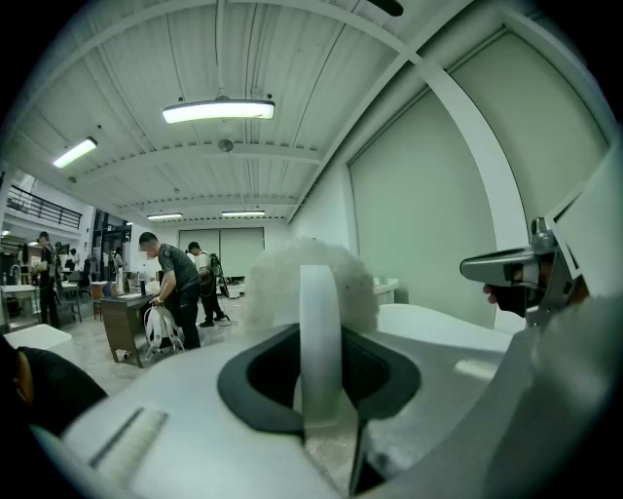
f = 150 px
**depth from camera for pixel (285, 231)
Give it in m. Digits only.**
4.728

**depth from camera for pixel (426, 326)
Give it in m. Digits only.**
0.831

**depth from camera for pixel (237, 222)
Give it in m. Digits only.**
4.296

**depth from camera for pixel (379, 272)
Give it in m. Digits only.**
1.629

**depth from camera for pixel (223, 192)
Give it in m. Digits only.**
3.006

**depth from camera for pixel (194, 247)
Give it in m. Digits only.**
1.989

